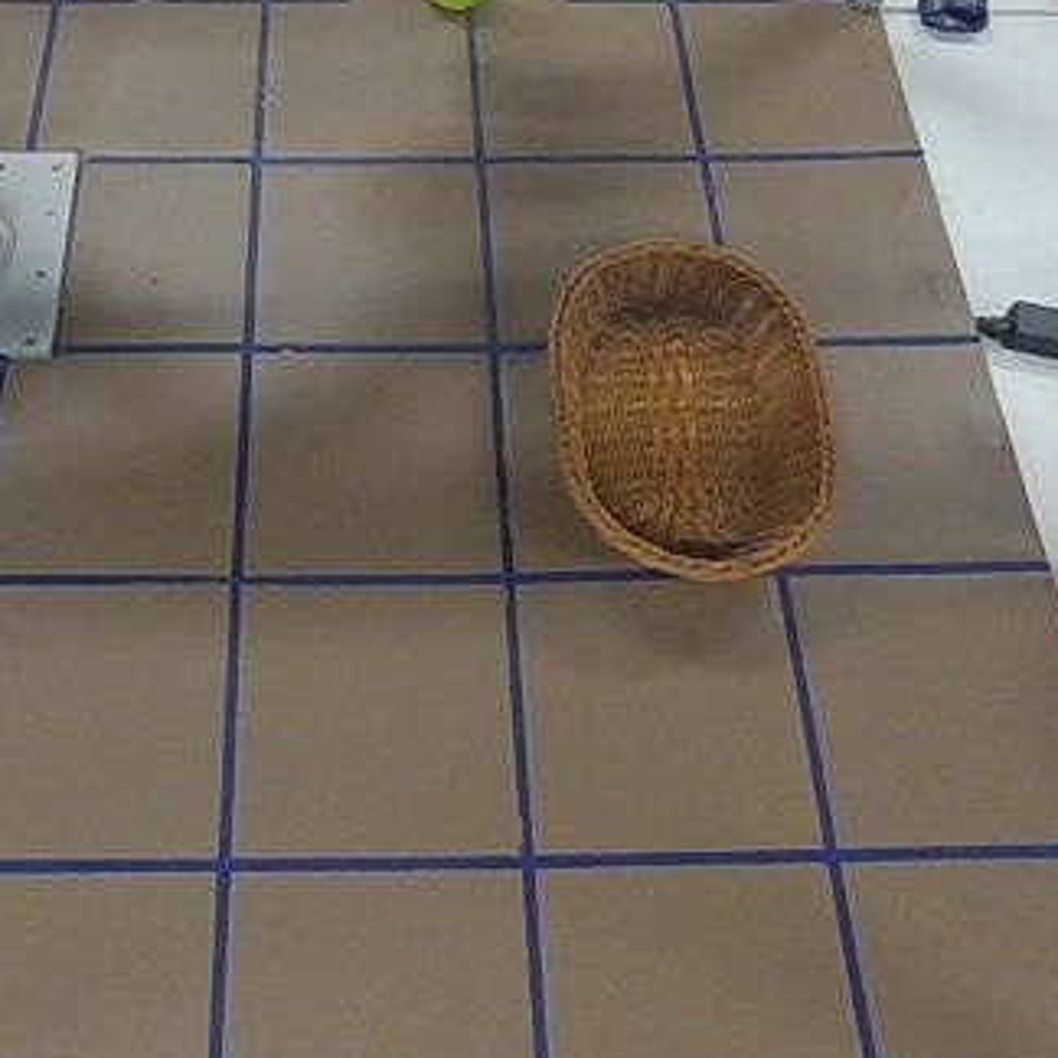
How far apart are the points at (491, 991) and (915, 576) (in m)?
0.509
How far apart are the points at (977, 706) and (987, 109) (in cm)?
77.9
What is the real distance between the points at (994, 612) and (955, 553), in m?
0.058
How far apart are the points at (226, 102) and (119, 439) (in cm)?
43.1
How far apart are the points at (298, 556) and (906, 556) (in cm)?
53.7
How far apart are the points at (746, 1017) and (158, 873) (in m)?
0.454
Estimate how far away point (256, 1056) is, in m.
0.882
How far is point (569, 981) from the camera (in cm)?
90.4
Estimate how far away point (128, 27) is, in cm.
139.5
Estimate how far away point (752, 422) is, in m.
1.118
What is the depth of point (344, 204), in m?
1.269
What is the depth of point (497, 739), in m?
0.993
